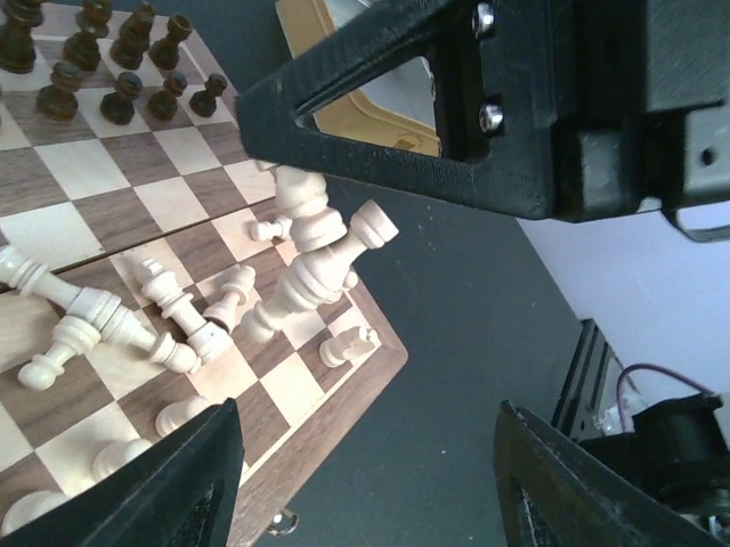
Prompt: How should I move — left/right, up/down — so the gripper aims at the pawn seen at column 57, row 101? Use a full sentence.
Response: The lateral and vertical move bringing the gripper in line with the pawn seen at column 57, row 101 is 5.8 inches left and 2.2 inches up.

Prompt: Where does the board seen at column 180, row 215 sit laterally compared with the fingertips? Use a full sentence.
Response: With respect to the gripper tips, the lateral displacement of the board seen at column 180, row 215 is 4.0 inches left.

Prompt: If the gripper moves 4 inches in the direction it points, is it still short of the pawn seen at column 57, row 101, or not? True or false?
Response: True

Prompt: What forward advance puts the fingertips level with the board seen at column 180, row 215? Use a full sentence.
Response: Ignoring sideways offset, the board seen at column 180, row 215 is ahead of the fingertips along the gripper's axis by 6.1 inches.

